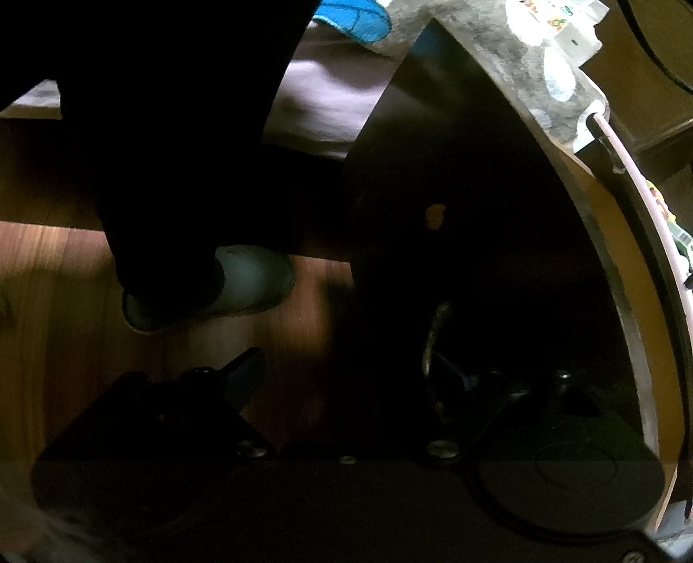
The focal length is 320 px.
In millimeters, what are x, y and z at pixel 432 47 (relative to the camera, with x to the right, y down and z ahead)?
(53, -147, 164)

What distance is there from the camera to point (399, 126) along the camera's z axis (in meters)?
0.20

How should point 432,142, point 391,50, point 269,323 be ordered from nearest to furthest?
1. point 432,142
2. point 391,50
3. point 269,323

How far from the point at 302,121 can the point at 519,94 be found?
250mm

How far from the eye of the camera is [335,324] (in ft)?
1.65

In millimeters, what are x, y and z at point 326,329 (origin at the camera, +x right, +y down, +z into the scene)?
(-34, 77, 489)

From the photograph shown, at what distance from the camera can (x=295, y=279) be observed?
1.618 feet

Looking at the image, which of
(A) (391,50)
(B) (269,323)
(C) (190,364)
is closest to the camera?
(A) (391,50)

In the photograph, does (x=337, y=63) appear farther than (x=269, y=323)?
No

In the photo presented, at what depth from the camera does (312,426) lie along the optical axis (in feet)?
1.37

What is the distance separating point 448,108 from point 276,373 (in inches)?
15.08

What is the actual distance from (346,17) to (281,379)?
426 millimetres

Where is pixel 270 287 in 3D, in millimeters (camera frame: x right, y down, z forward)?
(-109, 12, 439)

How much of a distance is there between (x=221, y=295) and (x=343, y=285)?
0.21 metres

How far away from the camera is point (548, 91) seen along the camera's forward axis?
0.30 metres

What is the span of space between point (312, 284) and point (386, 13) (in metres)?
0.39

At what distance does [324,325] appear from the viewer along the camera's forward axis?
491mm

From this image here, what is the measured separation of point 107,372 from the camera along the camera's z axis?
1.015 ft

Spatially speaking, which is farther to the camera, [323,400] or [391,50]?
[323,400]

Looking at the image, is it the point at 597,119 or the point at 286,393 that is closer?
the point at 597,119

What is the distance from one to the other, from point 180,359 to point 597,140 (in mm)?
577

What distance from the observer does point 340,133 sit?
0.998 ft

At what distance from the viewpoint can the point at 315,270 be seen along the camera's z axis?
0.52 meters
